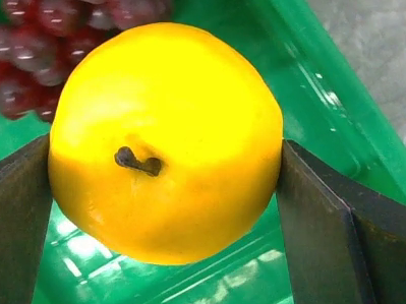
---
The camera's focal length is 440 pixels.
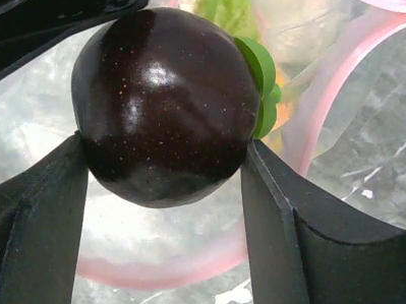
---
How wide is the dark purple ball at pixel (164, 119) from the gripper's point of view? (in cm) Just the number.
6
